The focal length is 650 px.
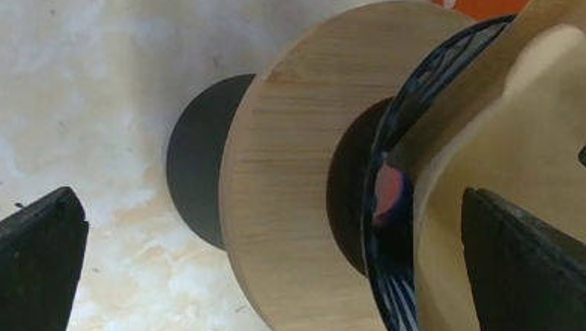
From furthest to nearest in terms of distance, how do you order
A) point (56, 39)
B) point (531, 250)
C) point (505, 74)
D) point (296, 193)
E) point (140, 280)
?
point (140, 280), point (56, 39), point (296, 193), point (505, 74), point (531, 250)

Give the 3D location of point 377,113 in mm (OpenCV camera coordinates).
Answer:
(26, -16, 198)

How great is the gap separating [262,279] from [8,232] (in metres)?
0.087

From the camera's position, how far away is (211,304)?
1.091ft

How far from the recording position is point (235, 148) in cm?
18.1

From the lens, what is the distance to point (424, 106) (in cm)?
15.7

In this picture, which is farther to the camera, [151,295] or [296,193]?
[151,295]

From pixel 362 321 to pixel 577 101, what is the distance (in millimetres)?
90

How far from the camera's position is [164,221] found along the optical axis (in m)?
0.320

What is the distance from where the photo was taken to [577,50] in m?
0.148

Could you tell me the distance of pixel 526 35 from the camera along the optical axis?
0.152m

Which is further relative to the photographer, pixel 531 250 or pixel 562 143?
pixel 562 143

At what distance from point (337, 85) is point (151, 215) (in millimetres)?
158

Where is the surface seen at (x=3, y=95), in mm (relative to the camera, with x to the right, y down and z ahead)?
(-130, -31, 285)

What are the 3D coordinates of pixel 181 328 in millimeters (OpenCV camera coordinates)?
(-56, 81, 327)

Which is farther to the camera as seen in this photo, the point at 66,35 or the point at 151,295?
the point at 151,295

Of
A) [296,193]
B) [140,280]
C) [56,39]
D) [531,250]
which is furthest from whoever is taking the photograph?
[140,280]

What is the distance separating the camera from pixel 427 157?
0.514 feet

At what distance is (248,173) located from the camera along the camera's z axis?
18.3cm

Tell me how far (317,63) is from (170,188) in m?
0.149

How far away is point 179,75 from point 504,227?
0.222 meters

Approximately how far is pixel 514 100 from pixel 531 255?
5.1cm

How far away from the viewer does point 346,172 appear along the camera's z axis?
0.195 metres
